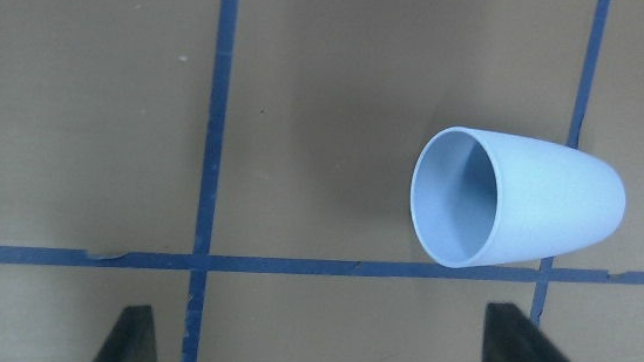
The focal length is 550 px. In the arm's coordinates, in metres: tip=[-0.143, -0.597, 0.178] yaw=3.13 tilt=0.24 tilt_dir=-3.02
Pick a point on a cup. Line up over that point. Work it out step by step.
Cup: at (551, 195)
Spot straight below the gripper: (236, 205)
Offset right in the picture ≈ 0.157 m
Offset up in the picture ≈ 0.009 m
Picture right, in the arm's axes = (cos(yaw), sin(yaw)) = (cos(3.13), sin(3.13)) = (-1.000, 0.012)
Picture up, in the arm's axes = (-sin(yaw), cos(yaw)) = (-0.012, -1.000)
Move = offset right × picture right + offset up × picture up = 0.157 × (-1.000, 0.012) + 0.009 × (-0.012, -1.000) = (-0.157, -0.007) m
Goal = tip + move = (-0.143, -0.597) + (-0.157, -0.007) = (-0.300, -0.604) m
Length of the move = √((-0.157)² + (-0.007)²) = 0.157 m
Lined up before the move (within 0.02 m)? 0.157 ≥ 0.02, so no
